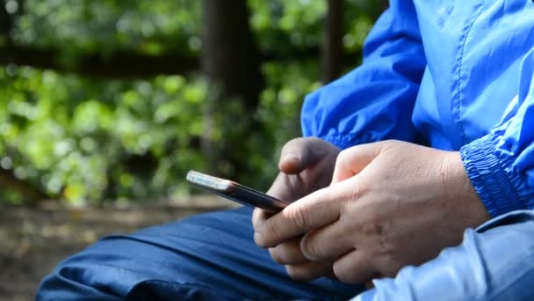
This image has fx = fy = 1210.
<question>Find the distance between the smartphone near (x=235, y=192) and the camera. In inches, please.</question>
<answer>I'd estimate 35.8in.</answer>
